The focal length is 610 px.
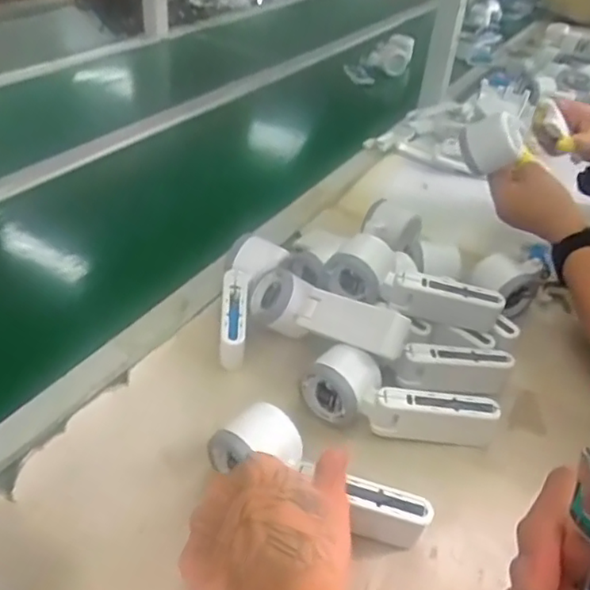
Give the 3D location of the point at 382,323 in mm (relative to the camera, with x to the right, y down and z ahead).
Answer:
(74, 24, 517)

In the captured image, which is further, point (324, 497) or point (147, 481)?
point (147, 481)

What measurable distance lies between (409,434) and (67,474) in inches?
10.72

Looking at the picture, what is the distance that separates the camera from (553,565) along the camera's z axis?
22.0 centimetres

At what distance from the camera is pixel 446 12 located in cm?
104.5

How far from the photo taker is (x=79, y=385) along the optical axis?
0.539m

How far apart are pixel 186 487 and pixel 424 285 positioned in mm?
273

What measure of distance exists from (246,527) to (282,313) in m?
0.265

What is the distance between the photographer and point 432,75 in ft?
4.083

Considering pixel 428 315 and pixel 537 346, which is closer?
pixel 428 315

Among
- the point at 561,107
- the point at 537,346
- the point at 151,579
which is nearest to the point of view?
the point at 151,579

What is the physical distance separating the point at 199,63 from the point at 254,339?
1106 millimetres

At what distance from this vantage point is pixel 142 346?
582mm

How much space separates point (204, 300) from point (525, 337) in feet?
1.109

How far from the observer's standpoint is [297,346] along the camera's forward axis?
60.2cm

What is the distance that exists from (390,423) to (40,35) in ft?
5.720

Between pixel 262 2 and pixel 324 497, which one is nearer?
pixel 324 497

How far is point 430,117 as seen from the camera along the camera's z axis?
42.43 inches

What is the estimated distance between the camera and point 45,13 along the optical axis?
5.642 ft

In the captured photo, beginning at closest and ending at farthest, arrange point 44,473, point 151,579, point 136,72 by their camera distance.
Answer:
point 151,579 → point 44,473 → point 136,72

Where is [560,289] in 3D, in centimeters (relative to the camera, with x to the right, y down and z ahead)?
(29.8, -0.7, 69.0)

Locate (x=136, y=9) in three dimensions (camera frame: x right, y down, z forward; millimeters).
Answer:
(-374, -674, 1450)

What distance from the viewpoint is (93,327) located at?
1.525 meters
